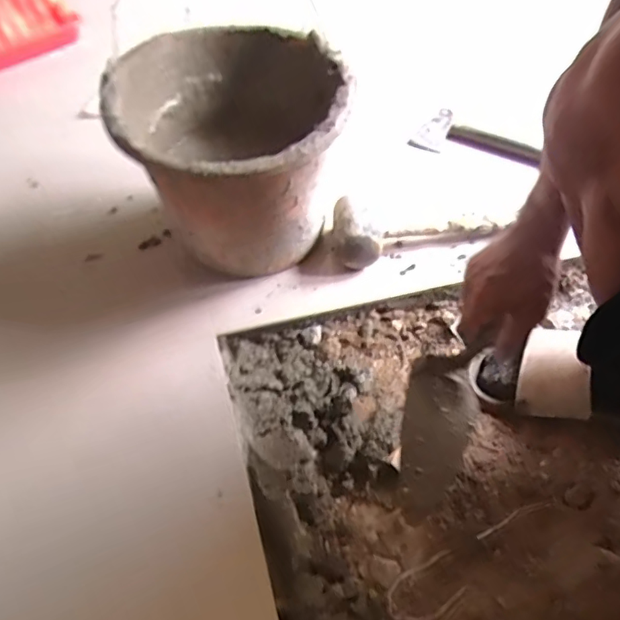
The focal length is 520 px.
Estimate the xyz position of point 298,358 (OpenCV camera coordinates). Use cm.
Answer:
(-1.3, 5.8, 60.7)

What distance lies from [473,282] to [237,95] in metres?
0.409

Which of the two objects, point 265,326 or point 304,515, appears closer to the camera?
point 304,515

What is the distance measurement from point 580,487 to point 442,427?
0.557ft

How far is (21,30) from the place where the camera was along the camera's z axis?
1.034 m

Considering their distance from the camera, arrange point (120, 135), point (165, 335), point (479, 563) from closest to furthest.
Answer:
point (479, 563), point (120, 135), point (165, 335)

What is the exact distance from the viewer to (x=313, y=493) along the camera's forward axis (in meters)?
0.503

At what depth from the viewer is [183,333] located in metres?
0.601

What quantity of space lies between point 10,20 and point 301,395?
88.9cm

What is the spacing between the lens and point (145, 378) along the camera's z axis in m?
0.551

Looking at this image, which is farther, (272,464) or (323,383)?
(323,383)

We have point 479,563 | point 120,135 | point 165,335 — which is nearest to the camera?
point 479,563

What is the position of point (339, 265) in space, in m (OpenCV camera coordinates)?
(0.041, -0.056, 0.707)

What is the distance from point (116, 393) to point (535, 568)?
0.444 m

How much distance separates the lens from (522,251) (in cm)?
44.6

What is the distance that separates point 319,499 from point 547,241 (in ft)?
1.042

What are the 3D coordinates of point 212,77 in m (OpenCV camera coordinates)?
(-0.116, -0.278, 0.688)

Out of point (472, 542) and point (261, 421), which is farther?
point (261, 421)

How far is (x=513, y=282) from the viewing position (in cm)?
44.8

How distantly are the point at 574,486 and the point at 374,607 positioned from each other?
0.233 m

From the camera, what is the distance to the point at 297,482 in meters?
0.498

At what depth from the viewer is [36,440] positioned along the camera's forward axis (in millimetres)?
538

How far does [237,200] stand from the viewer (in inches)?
21.03
